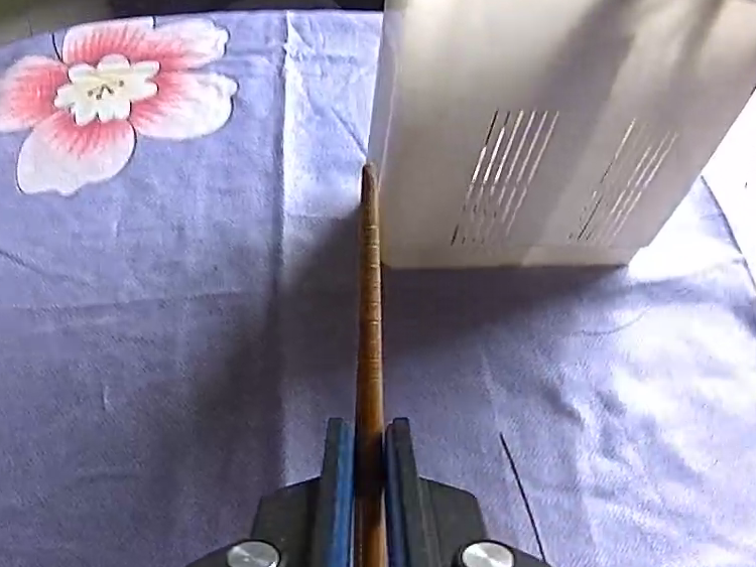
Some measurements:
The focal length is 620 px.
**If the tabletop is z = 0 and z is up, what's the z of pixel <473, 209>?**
It's 43 mm up.

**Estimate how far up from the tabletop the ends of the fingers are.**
I'd estimate 92 mm.

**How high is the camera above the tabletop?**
It's 219 mm up.

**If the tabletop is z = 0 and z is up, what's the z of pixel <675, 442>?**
It's 0 mm up.

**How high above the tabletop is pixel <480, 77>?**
It's 109 mm up.

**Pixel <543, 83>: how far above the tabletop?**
It's 108 mm up.

